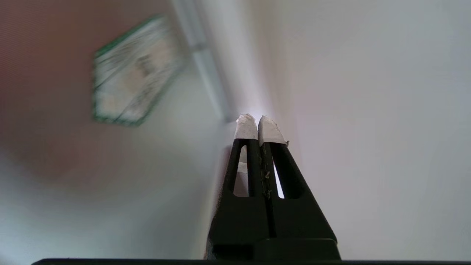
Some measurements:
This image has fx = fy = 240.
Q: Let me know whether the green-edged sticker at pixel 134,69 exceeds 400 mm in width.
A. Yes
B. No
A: B
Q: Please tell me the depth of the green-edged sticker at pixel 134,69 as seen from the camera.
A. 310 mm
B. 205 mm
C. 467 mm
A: C
